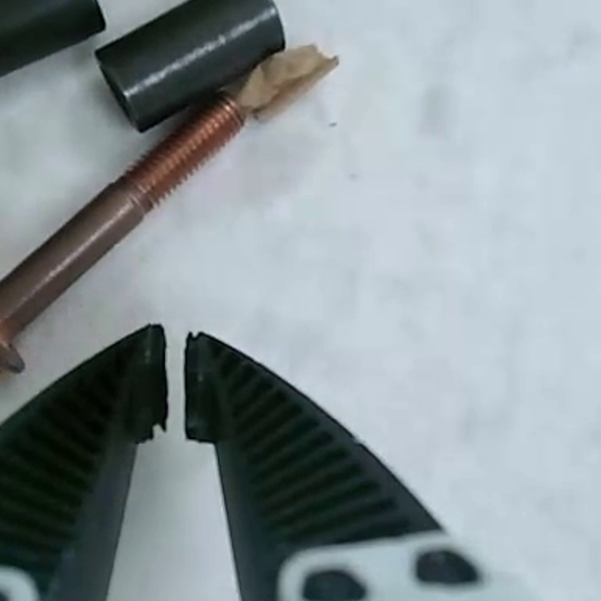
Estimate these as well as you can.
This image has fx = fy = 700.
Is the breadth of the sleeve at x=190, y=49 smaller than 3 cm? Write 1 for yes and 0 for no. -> 1
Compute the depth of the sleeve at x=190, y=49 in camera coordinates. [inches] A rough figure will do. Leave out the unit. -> 5
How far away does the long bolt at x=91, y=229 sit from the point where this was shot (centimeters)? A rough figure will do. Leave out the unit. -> 14
